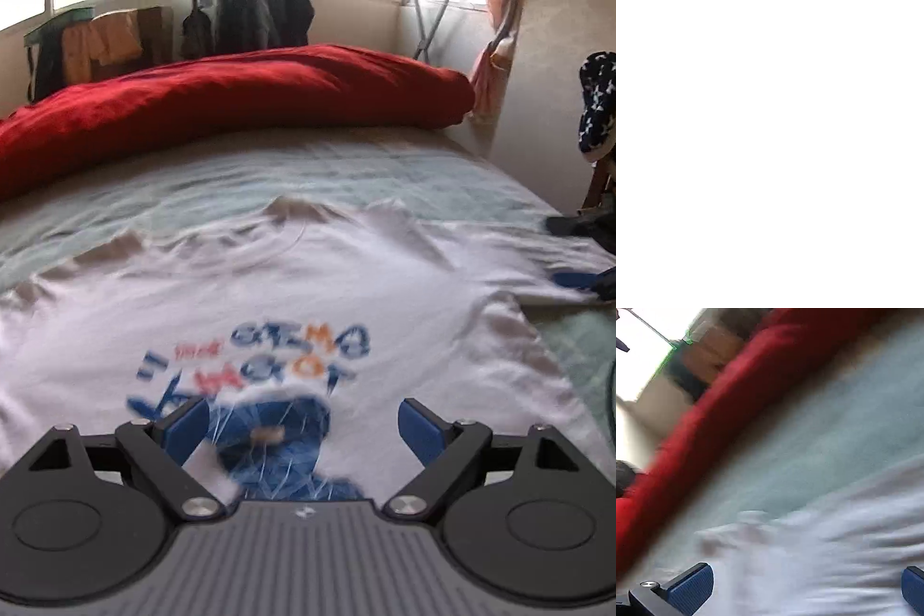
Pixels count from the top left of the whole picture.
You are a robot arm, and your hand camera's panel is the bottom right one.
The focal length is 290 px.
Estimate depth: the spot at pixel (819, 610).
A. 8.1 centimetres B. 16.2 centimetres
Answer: B
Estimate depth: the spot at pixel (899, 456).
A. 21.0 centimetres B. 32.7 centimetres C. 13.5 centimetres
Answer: A
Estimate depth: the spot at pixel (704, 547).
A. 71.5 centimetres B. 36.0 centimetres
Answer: B
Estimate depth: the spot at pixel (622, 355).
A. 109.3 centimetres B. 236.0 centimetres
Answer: B
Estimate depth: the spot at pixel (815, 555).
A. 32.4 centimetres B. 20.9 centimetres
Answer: B
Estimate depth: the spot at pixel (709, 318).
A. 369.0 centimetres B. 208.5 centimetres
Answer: B
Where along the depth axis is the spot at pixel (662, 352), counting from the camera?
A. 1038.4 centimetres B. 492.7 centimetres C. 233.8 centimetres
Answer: C
